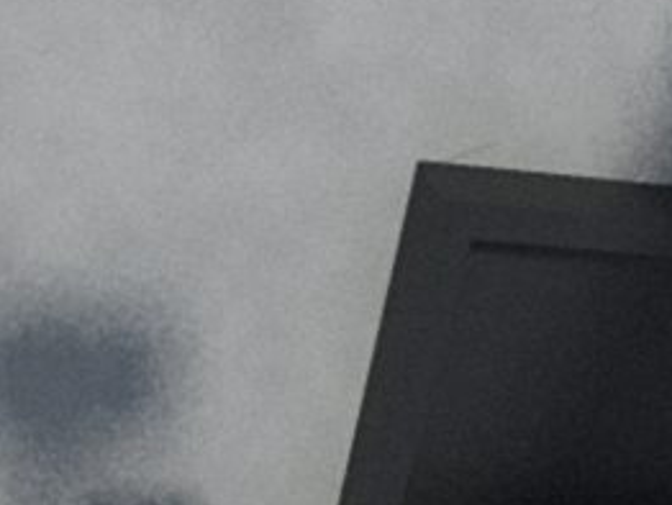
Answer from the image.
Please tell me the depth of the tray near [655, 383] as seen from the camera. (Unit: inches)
10.0 in
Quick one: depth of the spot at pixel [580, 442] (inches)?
10.2 in
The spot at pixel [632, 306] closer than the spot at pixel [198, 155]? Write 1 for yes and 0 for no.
0
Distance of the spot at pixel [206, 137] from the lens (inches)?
8.2 in
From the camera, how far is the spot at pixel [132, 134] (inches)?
8.1 in
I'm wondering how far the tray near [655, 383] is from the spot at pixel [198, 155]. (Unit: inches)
4.8 in
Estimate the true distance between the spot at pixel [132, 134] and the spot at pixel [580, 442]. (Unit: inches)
5.2 in
